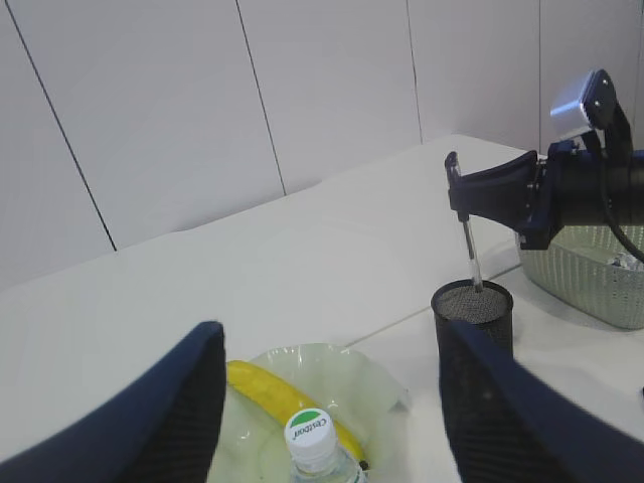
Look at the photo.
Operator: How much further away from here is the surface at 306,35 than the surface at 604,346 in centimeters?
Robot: 49
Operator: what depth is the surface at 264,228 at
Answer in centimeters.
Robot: 100
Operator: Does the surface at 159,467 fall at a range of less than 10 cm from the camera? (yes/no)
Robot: Yes.
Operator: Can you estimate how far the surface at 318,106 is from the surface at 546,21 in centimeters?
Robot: 66
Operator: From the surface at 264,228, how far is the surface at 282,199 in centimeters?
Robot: 14
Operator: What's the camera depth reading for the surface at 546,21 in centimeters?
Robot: 128
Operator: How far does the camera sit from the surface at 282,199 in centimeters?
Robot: 112
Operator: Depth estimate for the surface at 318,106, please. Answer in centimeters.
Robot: 111
